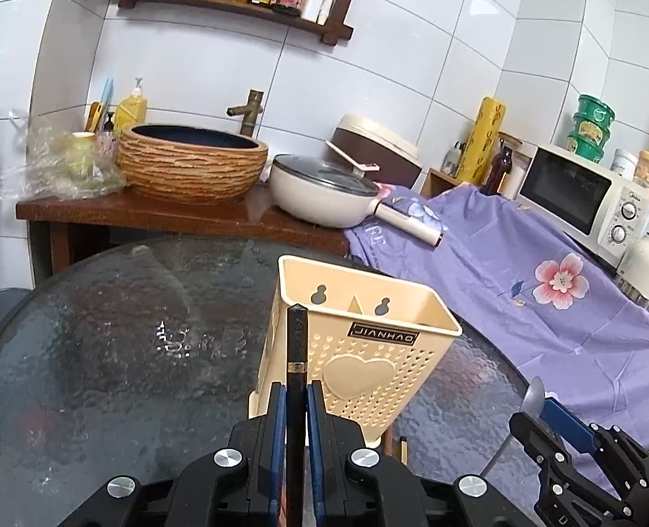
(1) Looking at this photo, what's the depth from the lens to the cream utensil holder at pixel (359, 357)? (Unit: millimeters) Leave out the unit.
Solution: 245
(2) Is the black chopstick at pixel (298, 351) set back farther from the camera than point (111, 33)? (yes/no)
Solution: No.
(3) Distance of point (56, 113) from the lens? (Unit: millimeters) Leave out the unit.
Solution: 640
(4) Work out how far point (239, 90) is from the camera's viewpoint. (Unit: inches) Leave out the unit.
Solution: 39
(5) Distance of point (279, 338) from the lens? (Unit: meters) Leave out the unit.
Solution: 0.24
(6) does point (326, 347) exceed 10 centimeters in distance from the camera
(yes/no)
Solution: Yes.
